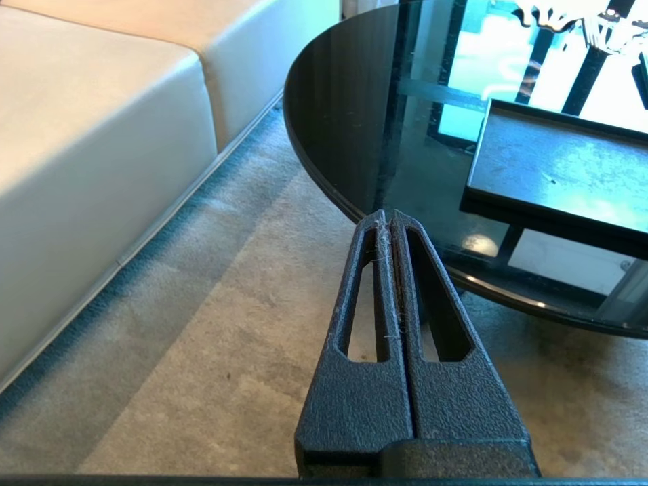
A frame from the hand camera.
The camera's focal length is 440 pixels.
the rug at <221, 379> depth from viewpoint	0.85 metres.
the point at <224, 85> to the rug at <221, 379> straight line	0.66 metres.
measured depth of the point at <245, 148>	1.39 metres.
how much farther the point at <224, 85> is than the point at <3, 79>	0.26 metres.
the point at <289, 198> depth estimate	1.23 metres.
